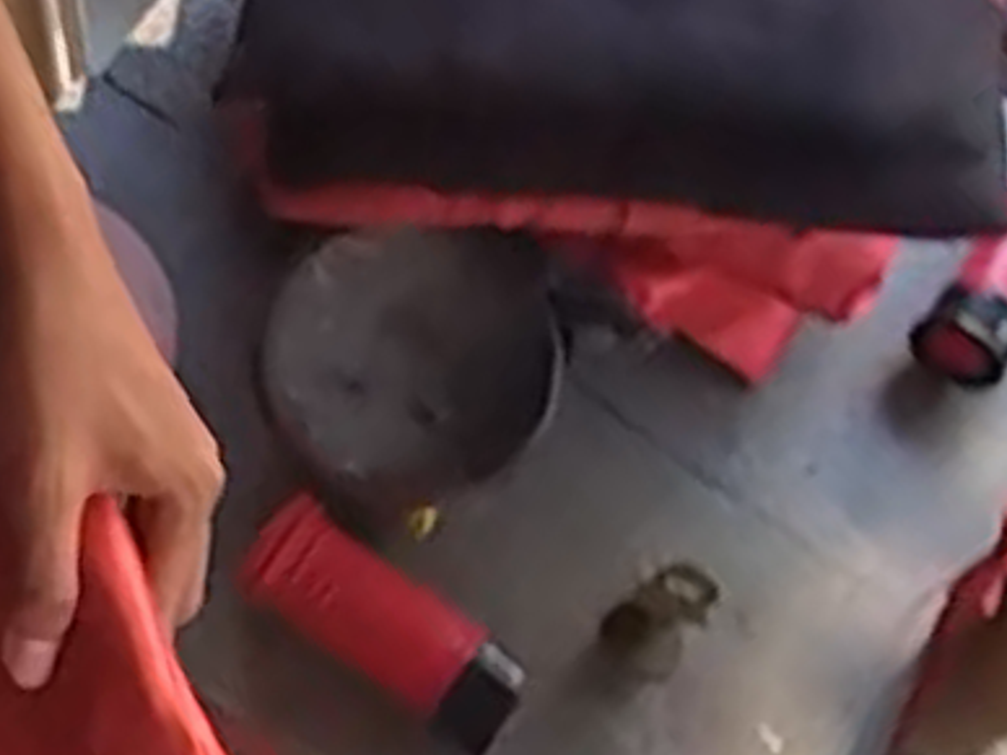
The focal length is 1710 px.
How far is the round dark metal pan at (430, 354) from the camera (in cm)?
93.4
